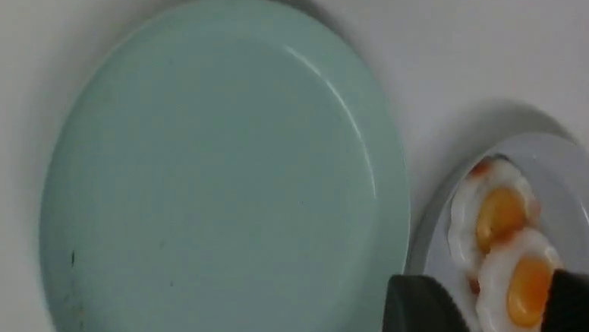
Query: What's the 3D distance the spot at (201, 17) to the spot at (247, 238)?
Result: Approx. 10.2 cm
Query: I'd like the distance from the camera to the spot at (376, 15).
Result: Approx. 37.4 cm
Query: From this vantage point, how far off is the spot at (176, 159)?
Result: Approx. 29.3 cm
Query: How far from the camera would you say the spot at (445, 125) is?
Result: Approx. 40.4 cm
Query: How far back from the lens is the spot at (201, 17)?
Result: Approx. 29.9 cm
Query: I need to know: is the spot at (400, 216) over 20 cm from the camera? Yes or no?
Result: Yes
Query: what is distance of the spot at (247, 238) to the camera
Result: Approx. 31.4 cm
